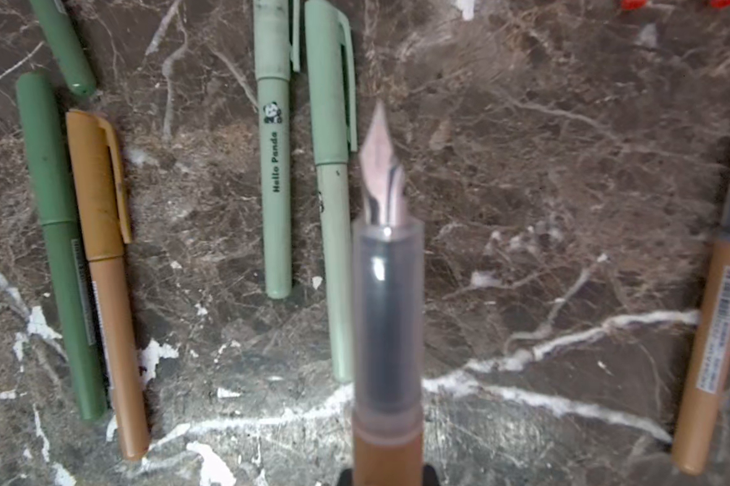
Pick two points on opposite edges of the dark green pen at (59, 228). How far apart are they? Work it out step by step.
Real span ≈ 13.7 cm
Edge pixels: (33, 72), (91, 419)
Span in the image = sqrt((91 - 33)^2 + (419 - 72)^2) = 352 px
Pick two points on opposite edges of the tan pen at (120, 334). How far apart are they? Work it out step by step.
Real span ≈ 13.6 cm
Edge pixels: (89, 114), (138, 459)
Span in the image = sqrt((138 - 89)^2 + (459 - 114)^2) = 348 px
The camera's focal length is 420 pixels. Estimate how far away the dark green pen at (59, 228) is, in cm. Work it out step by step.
Depth = focal length * real span / span in the image = 420 * 13.7 / 352 = 16.3 cm
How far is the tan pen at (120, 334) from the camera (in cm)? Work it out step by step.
Depth = focal length * real span / span in the image = 420 * 13.6 / 348 = 16.4 cm
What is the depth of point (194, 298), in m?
0.178
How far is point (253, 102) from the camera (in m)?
0.172
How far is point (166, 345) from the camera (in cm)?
18.0
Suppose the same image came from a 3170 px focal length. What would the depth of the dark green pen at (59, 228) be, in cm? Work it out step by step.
Depth = focal length * real span / span in the image = 3170 * 13.7 / 352 = 123.4 cm
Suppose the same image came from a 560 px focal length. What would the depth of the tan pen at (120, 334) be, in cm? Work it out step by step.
Depth = focal length * real span / span in the image = 560 * 13.6 / 348 = 21.9 cm
